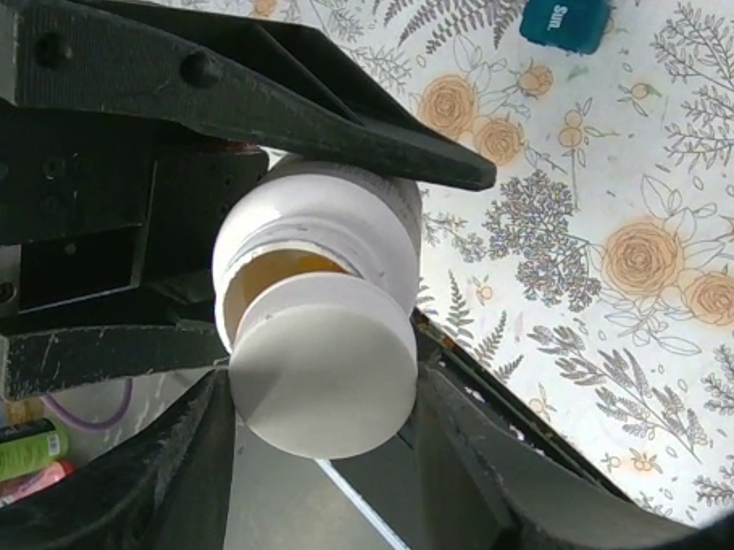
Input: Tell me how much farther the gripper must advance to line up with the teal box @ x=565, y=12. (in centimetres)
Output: 26.2 cm
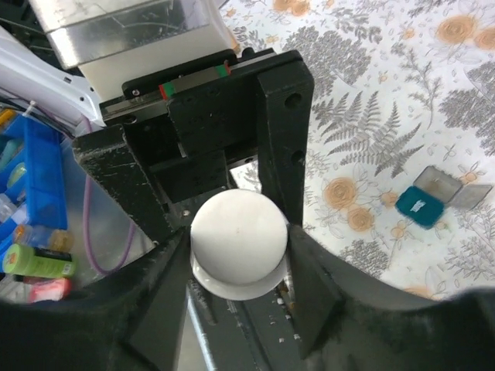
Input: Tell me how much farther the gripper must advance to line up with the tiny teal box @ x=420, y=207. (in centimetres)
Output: 11.7 cm
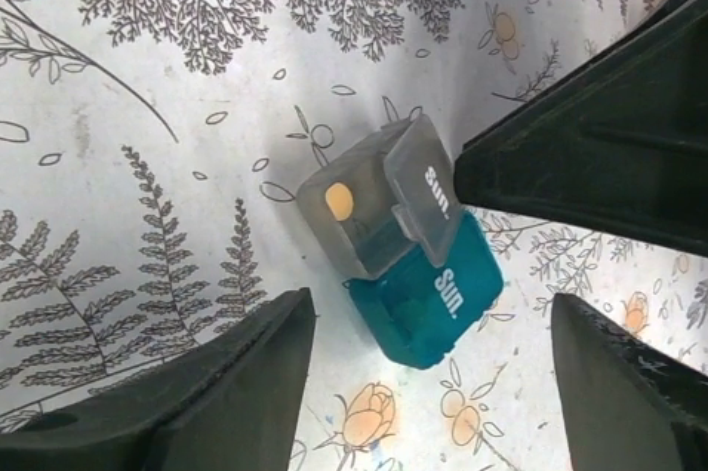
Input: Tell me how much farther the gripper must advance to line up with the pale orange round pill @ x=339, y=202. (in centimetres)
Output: 2.1 cm
